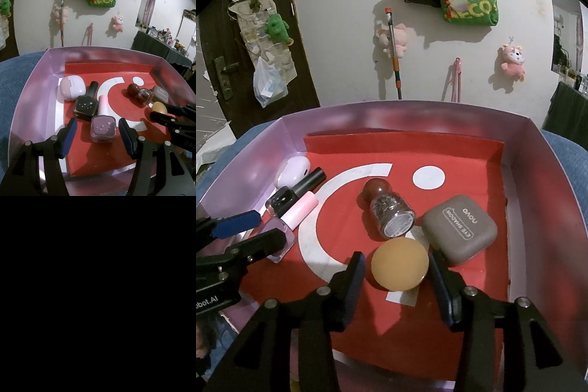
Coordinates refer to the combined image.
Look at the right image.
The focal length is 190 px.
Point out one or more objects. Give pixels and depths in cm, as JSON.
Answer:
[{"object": "shallow pink box", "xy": [545, 187], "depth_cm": 10.0}, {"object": "grey eye-shadow case", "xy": [459, 230], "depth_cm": 12.0}, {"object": "glitter bottle", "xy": [393, 214], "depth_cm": 13.0}, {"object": "round tan compact", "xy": [400, 264], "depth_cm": 11.0}]

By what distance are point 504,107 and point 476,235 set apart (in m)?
1.36

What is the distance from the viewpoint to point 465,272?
11.6cm

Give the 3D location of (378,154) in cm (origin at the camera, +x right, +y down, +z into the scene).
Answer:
(-1.6, -4.9, 21.8)

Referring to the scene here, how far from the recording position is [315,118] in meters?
0.21

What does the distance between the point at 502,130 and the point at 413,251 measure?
0.15 m

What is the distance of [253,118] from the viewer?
72.8 centimetres

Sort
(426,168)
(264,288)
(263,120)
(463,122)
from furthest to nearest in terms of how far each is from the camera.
(263,120)
(426,168)
(463,122)
(264,288)

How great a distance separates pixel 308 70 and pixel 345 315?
5.163 ft

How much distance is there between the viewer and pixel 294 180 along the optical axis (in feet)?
0.62

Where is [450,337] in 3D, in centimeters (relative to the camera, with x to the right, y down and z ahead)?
(3.7, 8.8, 8.6)

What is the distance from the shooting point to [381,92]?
1201 millimetres

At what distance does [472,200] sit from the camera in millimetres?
136

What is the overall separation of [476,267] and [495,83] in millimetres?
1321

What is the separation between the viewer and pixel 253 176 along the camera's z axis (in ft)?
0.64

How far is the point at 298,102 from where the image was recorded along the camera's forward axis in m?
1.09

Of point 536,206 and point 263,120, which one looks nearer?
point 536,206

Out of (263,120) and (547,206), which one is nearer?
(547,206)
